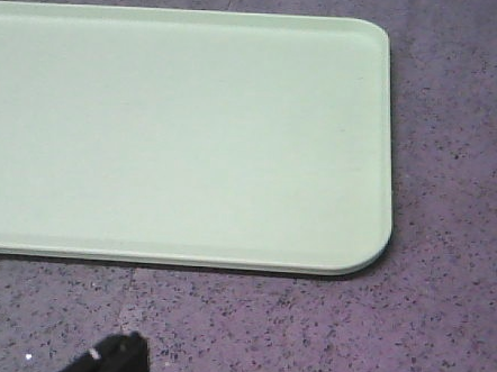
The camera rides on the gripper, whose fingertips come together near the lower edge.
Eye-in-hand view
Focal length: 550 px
how far is the tray at pixel (129, 135) away from the gripper tips
0.304 m
